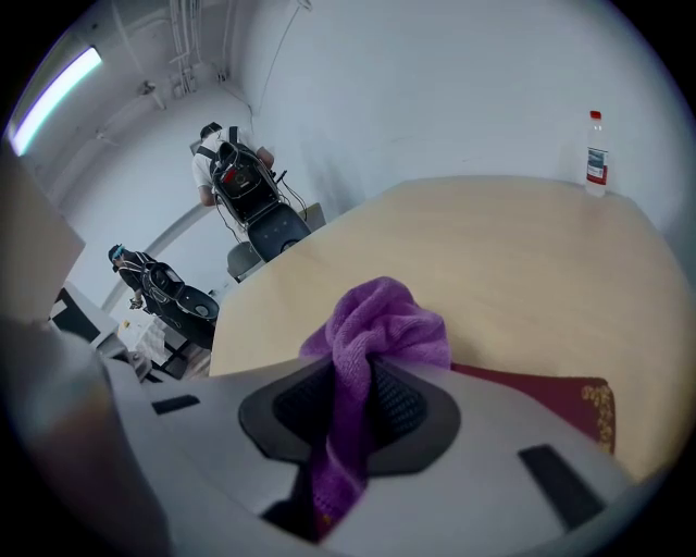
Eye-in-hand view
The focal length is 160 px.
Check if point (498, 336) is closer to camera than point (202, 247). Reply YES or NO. YES
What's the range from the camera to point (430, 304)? approximately 19.4 centimetres
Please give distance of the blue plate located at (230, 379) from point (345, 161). no blue plate in view
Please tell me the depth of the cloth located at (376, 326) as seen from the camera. approximately 11.0 centimetres
